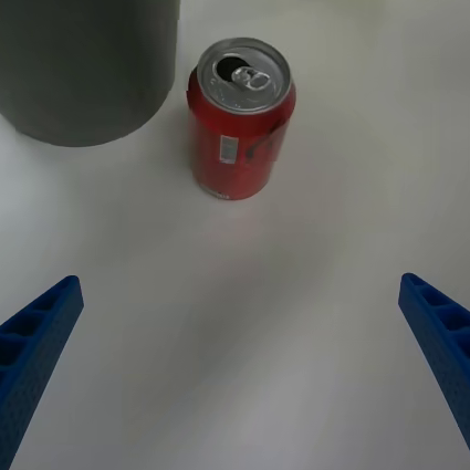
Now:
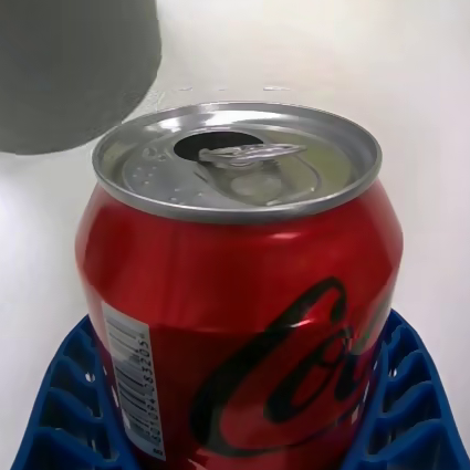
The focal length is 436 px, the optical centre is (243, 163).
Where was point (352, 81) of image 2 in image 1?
[319, 108]
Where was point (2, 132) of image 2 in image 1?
[52, 126]
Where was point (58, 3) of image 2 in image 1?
[122, 40]
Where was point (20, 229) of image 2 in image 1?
[57, 203]
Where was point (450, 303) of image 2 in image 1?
[379, 276]
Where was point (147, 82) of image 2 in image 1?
[162, 96]
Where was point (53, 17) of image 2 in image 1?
[117, 49]
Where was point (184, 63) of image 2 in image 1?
hidden
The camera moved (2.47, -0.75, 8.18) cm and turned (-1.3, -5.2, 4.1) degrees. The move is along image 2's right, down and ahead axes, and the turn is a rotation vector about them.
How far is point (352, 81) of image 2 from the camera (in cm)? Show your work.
In image 1: (319, 108)
Lens distortion: small
With the camera's turn undone = (319, 108) rotated by (1.3, 5.2, -4.1) degrees = (356, 90)
Shift in y = 90 - 81 = 9 px, too small to triangulate
Estimated depth ≈ 30.0 cm
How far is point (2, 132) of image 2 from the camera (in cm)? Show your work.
In image 1: (52, 126)
Lens distortion: small
With the camera's turn undone = (52, 126) rotated by (1.3, 5.2, -4.1) degrees = (95, 129)
Shift in x = 95 - 2 = 93 px
Pixels from centre = 95 - 243 = -148 px
Depth = (focal length * move right - pixels from centre * move ahead) / shift = (436 * 2.47 - (-148) * 8.18) / 93 = (1076.92 - (-1210.64)) / 93 = 2287.56 / 93 = 24.6 cm
